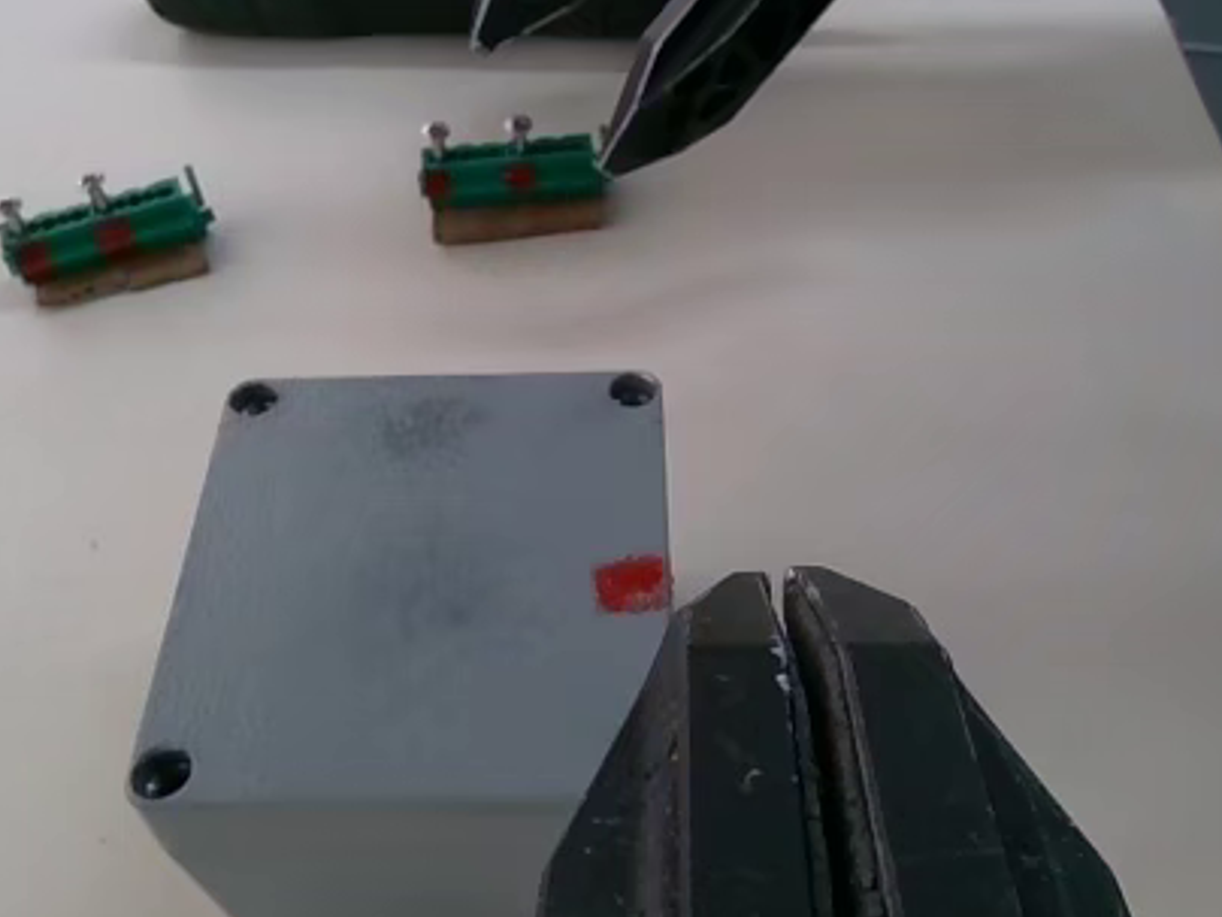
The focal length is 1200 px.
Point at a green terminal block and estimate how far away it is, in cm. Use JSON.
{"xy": [128, 240], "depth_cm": 28.8}
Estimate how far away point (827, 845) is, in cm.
6.7
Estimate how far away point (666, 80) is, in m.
0.259
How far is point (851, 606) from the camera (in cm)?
8.1
